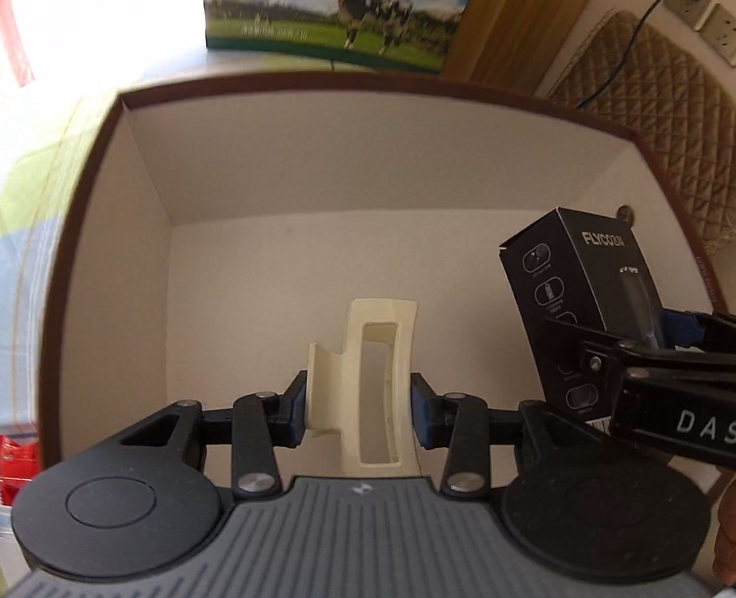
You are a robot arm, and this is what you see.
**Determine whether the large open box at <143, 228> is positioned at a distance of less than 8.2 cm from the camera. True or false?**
false

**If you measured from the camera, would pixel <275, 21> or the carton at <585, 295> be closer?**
the carton at <585, 295>

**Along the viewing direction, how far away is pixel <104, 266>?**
about 12.0 cm

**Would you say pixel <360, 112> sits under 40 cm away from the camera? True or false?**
true

